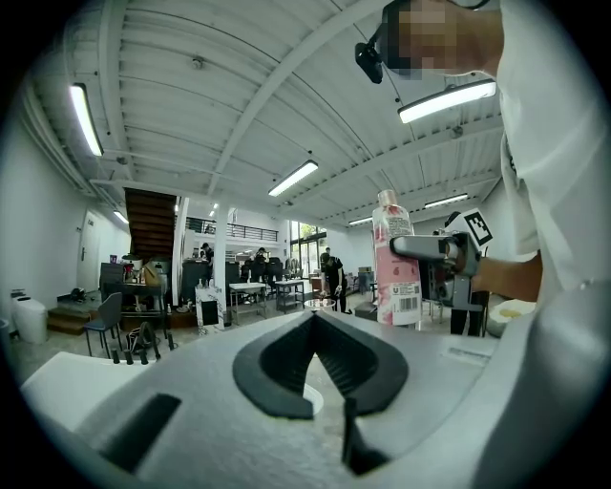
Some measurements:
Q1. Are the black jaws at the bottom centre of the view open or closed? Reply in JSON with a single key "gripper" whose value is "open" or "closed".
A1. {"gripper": "closed"}

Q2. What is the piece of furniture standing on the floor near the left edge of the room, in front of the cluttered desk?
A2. It is a chair with a bluish-grey seat and back.

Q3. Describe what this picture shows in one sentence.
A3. A fisheye view from a gripper shows a large white workshop-like room with ceiling strip lights, desks and people in the background, while someone in white at the right holds a second gripper beside a pink and white bottle.

Q4. Which of pixel (x=320, y=232) and pixel (x=187, y=334) is the camera farther from?
A4. pixel (x=320, y=232)

